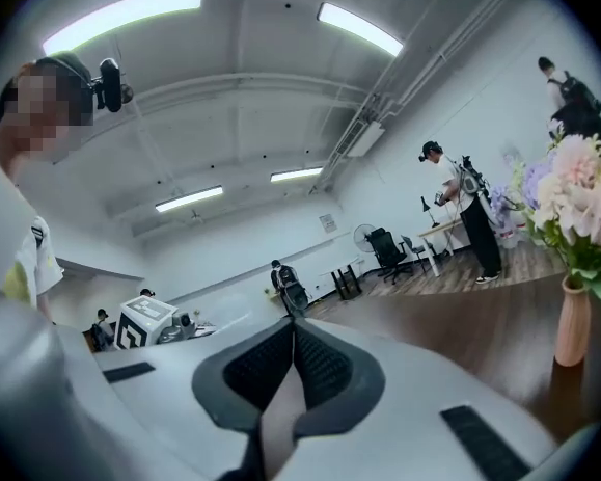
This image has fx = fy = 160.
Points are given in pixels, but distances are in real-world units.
The spot at (152, 216) and the spot at (262, 159) sit about 266 cm from each other.
Measured from the camera, the spot at (316, 148) is 327 cm away.
The distance separating the spot at (267, 211) and the spot at (251, 197) is roughly 55 cm.
The camera sees the spot at (267, 211) at a depth of 401 cm.
The spot at (272, 216) is at a depth of 402 cm.
